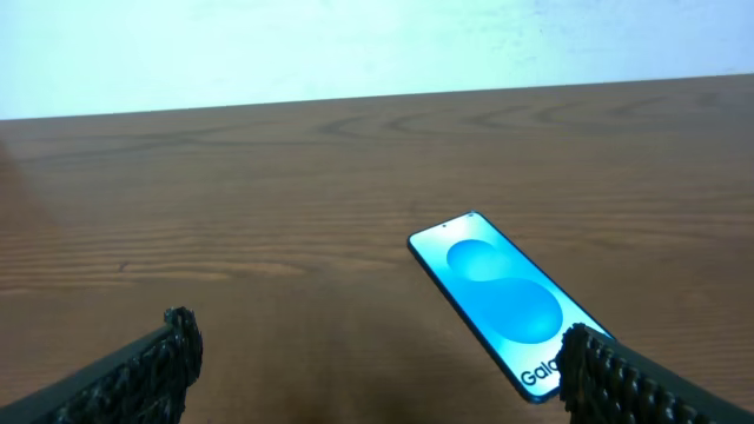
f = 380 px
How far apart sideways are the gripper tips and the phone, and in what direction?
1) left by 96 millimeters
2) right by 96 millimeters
2
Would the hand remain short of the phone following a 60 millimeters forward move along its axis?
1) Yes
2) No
1
